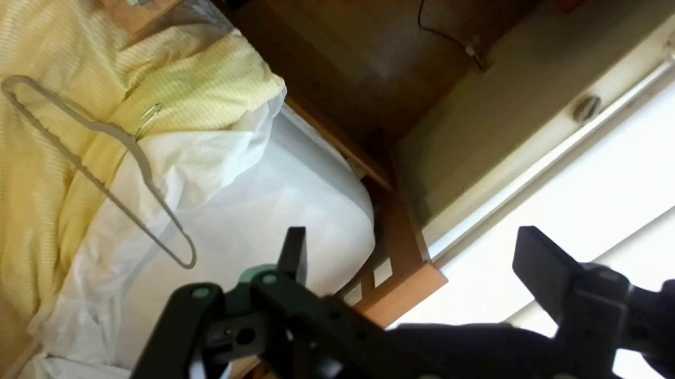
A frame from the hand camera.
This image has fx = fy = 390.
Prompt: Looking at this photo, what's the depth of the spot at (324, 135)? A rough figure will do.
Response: 0.98 m.

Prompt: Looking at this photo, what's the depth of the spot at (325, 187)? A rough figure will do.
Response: 0.78 m.

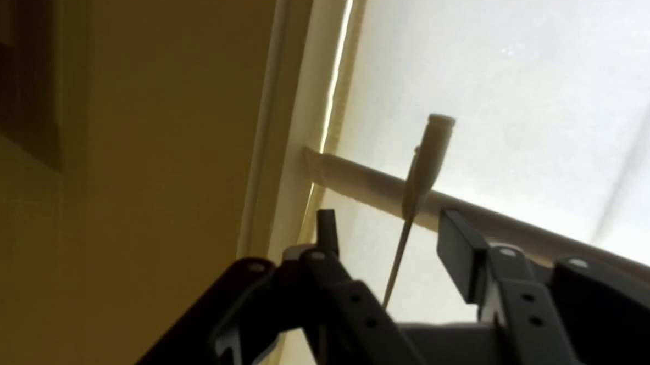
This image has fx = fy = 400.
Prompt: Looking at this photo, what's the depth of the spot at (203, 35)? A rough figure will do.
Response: 0.21 m.

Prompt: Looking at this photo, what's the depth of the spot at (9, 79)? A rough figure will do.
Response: 0.36 m.

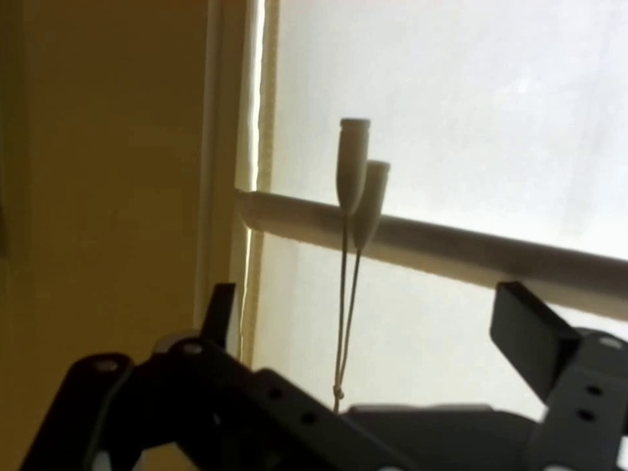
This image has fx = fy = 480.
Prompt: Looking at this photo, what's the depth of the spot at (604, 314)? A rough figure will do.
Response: 0.15 m.

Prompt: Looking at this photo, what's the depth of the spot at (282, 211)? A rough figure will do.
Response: 0.21 m.

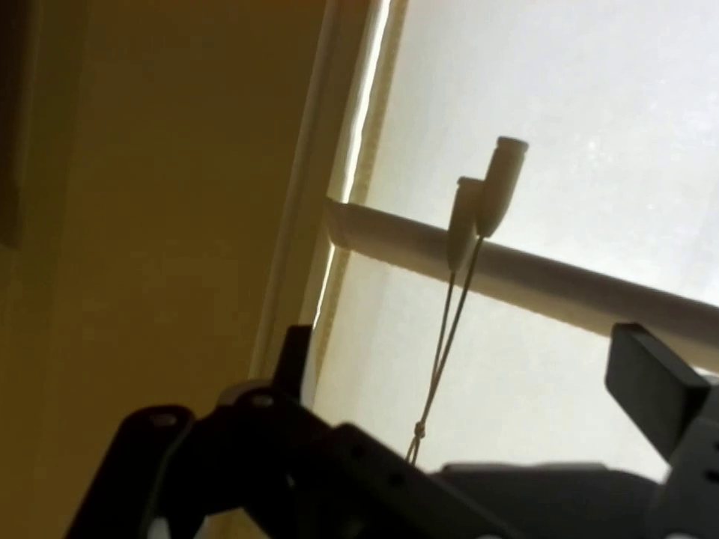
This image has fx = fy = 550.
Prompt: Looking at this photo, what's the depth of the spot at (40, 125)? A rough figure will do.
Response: 0.33 m.

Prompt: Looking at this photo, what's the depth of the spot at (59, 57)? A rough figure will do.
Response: 0.31 m.

